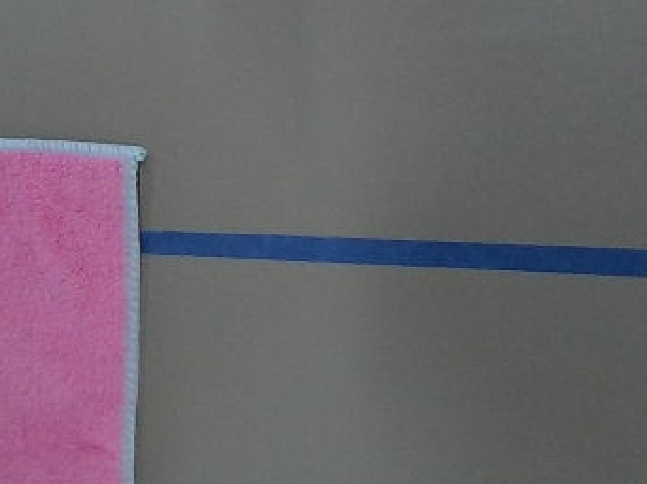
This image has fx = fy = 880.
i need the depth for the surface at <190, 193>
36.0 centimetres

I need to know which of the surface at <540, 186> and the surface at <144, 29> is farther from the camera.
the surface at <144, 29>

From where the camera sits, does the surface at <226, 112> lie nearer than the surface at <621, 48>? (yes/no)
no

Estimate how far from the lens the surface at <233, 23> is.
34.5 centimetres

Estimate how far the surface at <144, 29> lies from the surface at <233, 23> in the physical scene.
4.0 centimetres

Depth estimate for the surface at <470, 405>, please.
33.0 centimetres

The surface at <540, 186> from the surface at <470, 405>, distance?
8.6 centimetres

